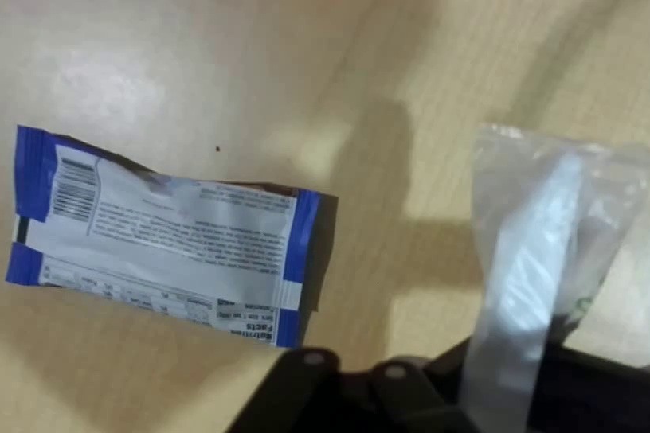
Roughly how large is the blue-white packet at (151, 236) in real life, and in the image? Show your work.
Actual size ≈ 13.6 cm
Edge pixels: (15, 205), (305, 271)
Apparent size = √((305 − 15)² + (271 − 205)²) = 297 px
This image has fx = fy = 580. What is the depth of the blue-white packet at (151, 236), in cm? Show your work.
Distance = focal length × actual size / apparent size = 580 × 13.6 / 297 = 26.6 cm
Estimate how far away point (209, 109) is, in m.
0.259
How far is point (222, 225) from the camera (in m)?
0.247
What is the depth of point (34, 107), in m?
0.267
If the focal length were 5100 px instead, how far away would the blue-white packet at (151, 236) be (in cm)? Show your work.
Distance = focal length × actual size / apparent size = 5100 × 13.6 / 297 = 233.5 cm
